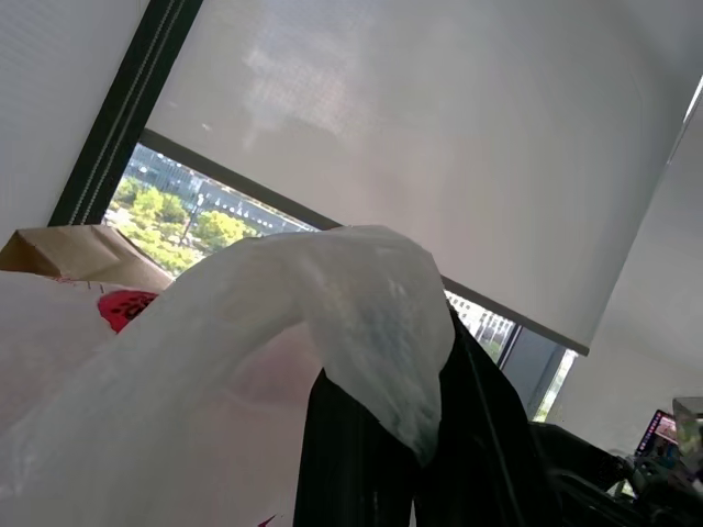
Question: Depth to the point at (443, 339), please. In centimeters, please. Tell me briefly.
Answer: About 6.8 cm.

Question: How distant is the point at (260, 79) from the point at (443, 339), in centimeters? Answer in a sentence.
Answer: My estimate is 86.5 cm.

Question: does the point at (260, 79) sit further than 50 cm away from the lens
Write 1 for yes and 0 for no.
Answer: 1

